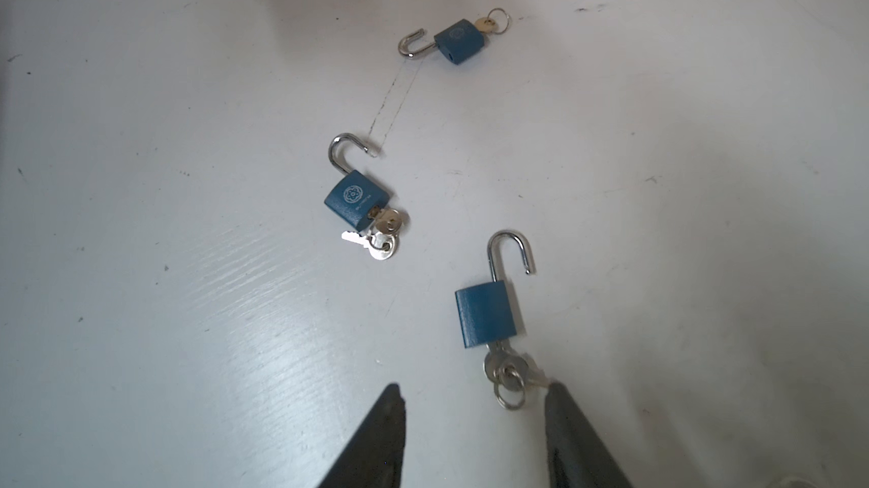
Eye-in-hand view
**Question:** what side of the key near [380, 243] is the gripper on, horizontally speaking, in this image?
A: right
B: left
**Answer:** A

**Question:** What vertical direction in the picture is the key from the blue padlock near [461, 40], up or down?
A: up
B: down
**Answer:** B

